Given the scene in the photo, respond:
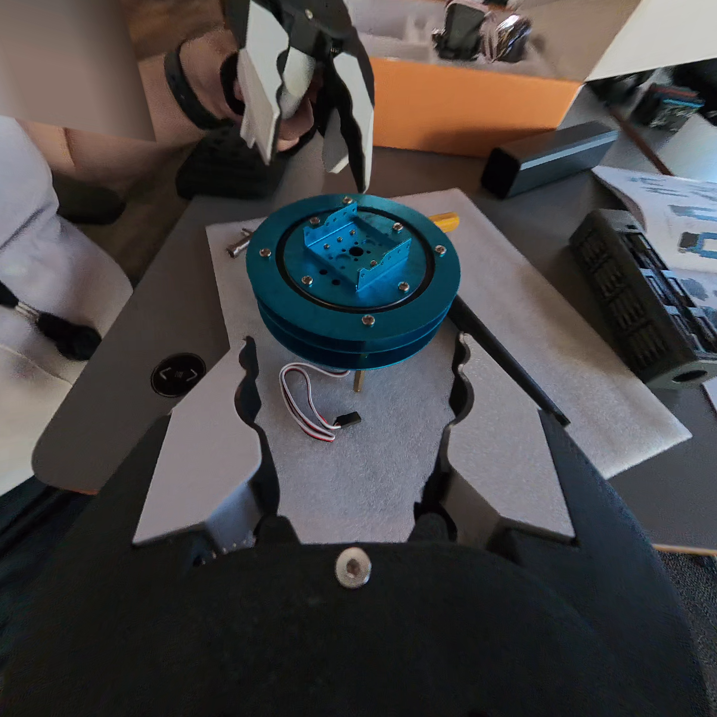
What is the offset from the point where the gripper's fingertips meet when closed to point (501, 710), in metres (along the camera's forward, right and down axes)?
(-0.116, 0.019, 0.057)

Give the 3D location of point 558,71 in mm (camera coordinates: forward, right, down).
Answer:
(367, 244, -351)

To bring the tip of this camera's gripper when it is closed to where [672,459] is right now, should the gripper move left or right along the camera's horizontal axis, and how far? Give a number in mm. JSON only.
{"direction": "right", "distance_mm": 212}

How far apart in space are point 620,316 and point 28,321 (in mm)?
471

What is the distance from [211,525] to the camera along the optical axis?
0.060 m

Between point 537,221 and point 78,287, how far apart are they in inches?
18.09

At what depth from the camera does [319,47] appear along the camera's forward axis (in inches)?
8.57

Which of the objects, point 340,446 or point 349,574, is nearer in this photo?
point 349,574

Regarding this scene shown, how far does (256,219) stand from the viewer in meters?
0.299

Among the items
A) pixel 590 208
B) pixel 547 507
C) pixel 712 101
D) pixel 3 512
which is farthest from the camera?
pixel 712 101

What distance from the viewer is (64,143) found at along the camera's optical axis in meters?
0.321

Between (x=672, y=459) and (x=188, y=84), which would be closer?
(x=672, y=459)

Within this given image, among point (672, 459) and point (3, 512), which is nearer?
point (672, 459)

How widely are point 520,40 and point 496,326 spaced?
1.489 ft

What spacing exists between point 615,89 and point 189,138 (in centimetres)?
77.3

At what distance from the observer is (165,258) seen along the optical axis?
0.869ft

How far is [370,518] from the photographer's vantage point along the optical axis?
16.7 cm

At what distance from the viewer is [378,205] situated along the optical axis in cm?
19.5

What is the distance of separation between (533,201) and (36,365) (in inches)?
19.97

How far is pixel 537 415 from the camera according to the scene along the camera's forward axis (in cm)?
8.6

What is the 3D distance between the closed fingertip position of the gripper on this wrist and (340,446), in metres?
0.076

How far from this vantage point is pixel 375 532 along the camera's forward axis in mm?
163

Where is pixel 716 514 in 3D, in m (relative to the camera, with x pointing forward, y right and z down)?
(0.186, 0.221, 0.096)

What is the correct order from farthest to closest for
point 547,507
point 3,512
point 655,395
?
1. point 3,512
2. point 655,395
3. point 547,507

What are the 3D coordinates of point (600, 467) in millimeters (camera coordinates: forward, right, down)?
(191, 154, 69)

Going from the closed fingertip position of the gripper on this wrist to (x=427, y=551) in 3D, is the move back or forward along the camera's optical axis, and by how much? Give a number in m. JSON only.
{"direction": "back", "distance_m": 0.101}

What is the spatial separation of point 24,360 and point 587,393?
418 millimetres
